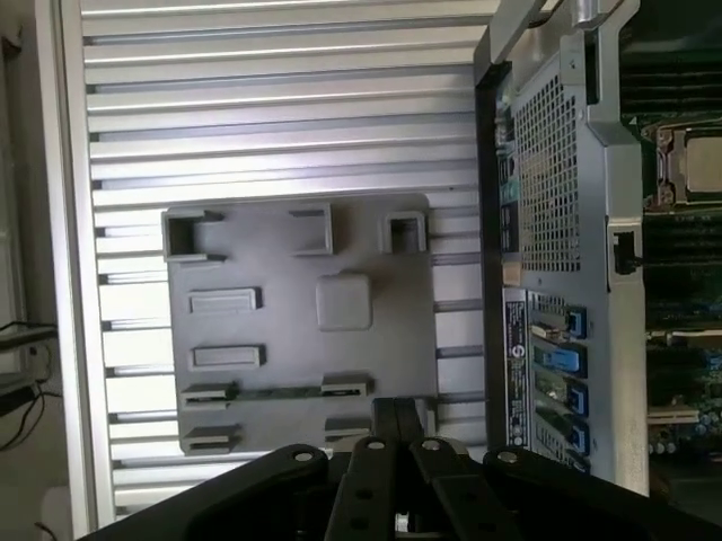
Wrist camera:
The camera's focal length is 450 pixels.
* **point column 320, row 86 depth (from camera):** 37 cm
* **point column 600, row 366/point column 392, row 97 closer to camera:** point column 600, row 366
* **lens-to-grey fixture plate seen at column 299, row 254 distance:** 33 cm
* **shallower of point column 200, row 396 and point column 51, row 427:** point column 200, row 396
* **lens-to-point column 265, row 60 distance:** 37 cm
* **depth at point column 392, row 196:** 37 cm
